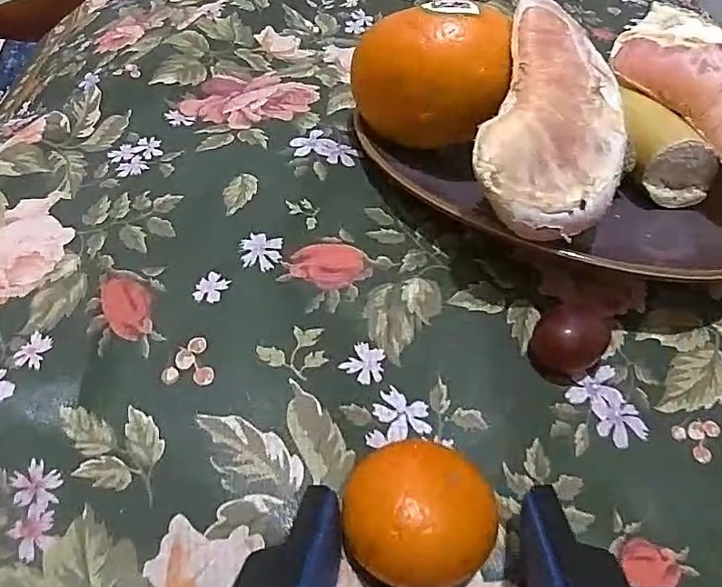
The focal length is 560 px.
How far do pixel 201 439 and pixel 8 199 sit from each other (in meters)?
0.119

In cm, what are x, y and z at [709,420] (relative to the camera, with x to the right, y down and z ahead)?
(10.5, 3.6, 14.2)

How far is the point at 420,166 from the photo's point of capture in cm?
19.7

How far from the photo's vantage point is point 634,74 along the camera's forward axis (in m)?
0.205

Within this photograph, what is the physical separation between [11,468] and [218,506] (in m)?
0.054

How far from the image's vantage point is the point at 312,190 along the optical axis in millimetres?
191

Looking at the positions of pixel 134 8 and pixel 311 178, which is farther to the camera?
pixel 134 8

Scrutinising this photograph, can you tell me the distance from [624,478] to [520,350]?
48 millimetres

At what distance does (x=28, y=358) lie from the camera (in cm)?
13.5

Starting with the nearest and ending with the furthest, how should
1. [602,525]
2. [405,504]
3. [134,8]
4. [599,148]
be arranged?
[405,504] < [602,525] < [599,148] < [134,8]

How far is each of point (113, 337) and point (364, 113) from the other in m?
0.115

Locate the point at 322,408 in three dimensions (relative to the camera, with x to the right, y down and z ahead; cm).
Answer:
(-1.0, 2.9, 14.0)

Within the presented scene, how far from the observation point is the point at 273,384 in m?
0.143

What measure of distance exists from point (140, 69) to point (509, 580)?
243 millimetres

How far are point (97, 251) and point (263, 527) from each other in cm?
9.9

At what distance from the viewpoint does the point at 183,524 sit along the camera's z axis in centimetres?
11.5

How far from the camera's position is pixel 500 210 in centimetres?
14.1

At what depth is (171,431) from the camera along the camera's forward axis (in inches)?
5.21

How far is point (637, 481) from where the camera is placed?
0.431 feet

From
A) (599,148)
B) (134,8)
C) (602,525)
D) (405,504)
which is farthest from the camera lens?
(134,8)

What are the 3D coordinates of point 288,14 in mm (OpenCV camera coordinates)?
(-48, -171, 311)

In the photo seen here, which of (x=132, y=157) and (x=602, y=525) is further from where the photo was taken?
(x=132, y=157)

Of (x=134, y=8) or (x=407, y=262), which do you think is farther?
(x=134, y=8)
